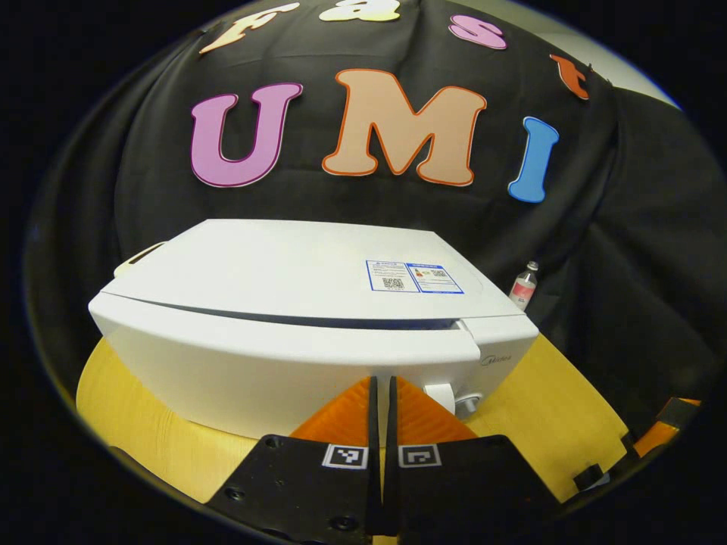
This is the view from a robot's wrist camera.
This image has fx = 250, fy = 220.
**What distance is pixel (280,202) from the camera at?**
52.9 cm

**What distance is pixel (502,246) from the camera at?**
59.3 cm

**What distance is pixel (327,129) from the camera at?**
43.4 cm

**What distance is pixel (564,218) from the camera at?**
54.0 cm

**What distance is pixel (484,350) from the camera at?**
15.7 cm

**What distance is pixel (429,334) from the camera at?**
14.8 cm

